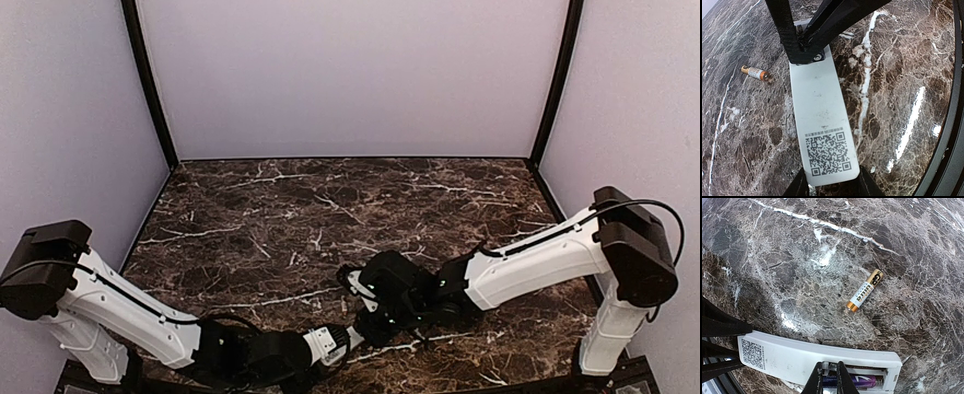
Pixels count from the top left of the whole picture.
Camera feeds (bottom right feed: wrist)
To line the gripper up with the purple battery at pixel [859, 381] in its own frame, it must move 1.1 centimeters down.
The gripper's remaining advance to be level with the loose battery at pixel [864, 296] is 4.1 centimeters.
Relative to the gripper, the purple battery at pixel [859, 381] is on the right.
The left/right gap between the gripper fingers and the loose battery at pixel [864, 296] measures 2.9 centimeters right.
